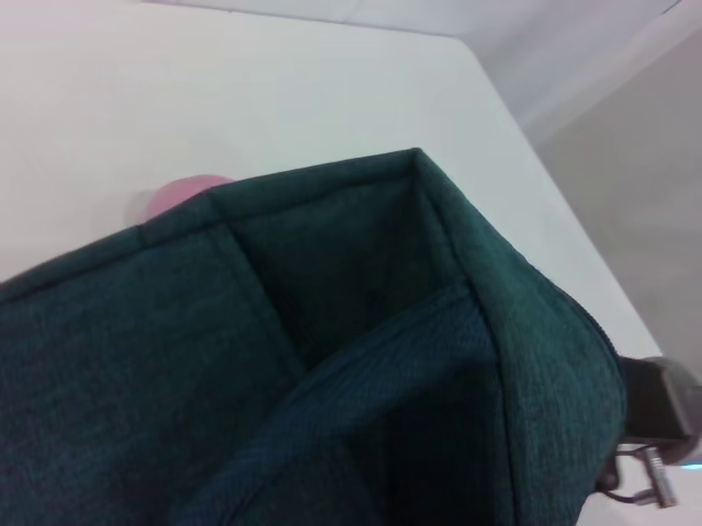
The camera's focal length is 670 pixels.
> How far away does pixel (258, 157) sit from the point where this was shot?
About 17.6 inches from the camera.
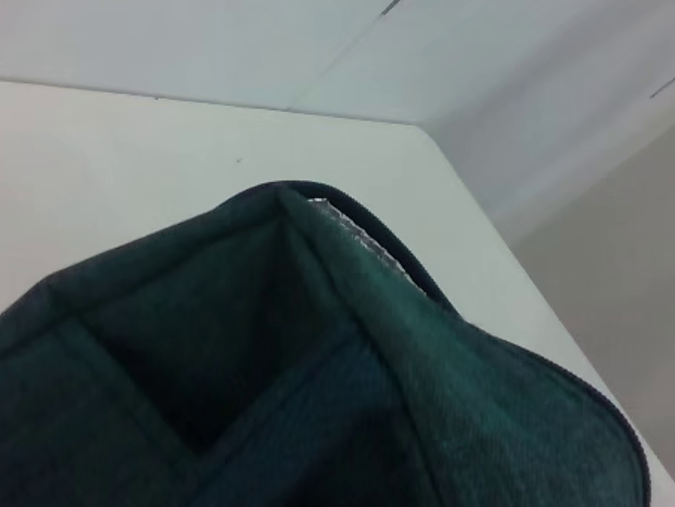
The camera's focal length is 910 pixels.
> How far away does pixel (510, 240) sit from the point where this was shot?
About 54.4 inches from the camera.
